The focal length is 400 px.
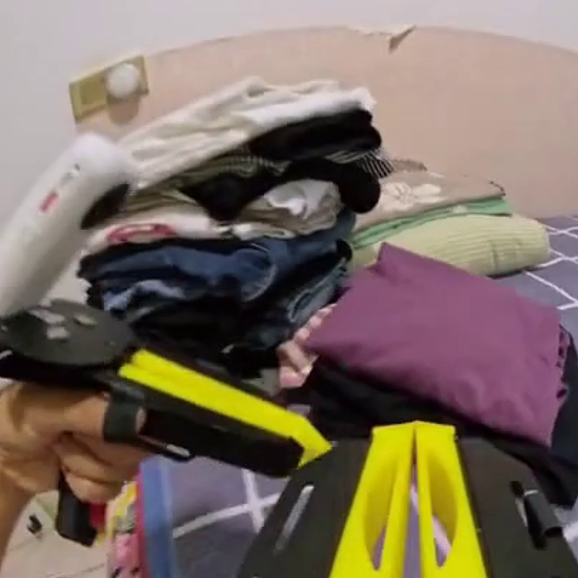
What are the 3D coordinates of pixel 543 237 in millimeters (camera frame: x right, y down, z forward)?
(507, -140, 735)

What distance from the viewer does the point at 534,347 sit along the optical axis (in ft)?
1.358

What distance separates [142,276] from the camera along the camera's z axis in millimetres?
520

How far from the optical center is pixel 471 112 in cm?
101.4

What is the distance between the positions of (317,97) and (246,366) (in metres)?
0.341

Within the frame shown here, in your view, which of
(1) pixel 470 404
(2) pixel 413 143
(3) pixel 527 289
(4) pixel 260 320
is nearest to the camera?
(1) pixel 470 404

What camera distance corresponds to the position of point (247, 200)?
451 millimetres

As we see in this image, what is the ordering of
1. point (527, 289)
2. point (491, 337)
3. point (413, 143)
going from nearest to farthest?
point (491, 337), point (527, 289), point (413, 143)

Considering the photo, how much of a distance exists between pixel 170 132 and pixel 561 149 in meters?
1.165

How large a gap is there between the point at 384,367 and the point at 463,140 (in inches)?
34.67

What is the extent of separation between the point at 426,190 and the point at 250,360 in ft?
1.673

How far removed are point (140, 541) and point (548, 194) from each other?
1357 mm

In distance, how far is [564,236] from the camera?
939 millimetres

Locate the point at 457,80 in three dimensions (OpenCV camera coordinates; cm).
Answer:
(38.9, -58.6, 98.3)

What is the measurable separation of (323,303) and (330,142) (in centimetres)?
21.3

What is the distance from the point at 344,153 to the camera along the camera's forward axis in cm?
50.7

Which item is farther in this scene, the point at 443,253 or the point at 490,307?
the point at 443,253

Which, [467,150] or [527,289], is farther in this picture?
[467,150]

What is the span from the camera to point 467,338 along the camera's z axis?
42.2 centimetres

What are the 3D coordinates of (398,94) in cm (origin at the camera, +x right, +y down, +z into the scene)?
(23.7, -50.6, 98.1)

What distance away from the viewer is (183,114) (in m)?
0.457

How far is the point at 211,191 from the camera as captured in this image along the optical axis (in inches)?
18.10
